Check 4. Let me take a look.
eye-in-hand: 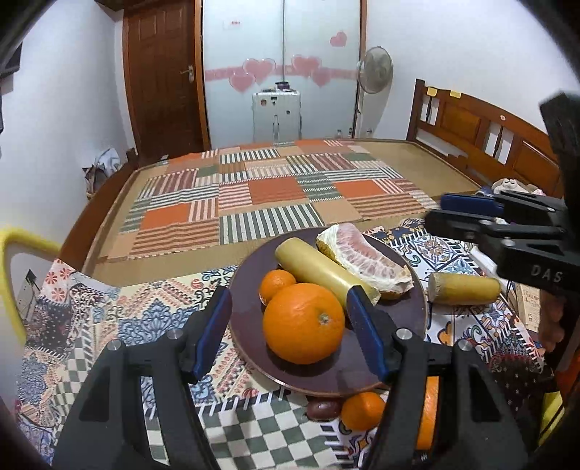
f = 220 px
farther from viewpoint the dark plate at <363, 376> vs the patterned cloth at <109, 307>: the patterned cloth
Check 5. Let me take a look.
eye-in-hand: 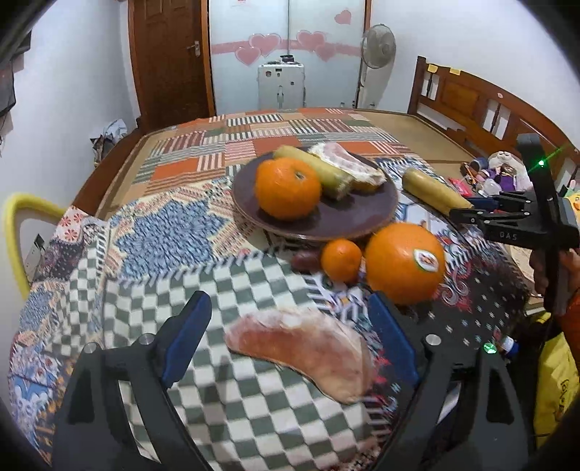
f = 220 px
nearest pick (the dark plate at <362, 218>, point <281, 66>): the dark plate at <362, 218>
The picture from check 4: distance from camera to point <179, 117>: 200.4 cm
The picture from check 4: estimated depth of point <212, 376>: 15.8 cm
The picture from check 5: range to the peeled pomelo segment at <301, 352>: 12.8 cm
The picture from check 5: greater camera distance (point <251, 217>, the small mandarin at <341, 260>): point <251, 217>
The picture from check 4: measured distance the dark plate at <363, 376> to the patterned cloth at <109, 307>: 28.8 cm
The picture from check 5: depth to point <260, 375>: 12.9 cm
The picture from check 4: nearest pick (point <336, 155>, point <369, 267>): point <369, 267>
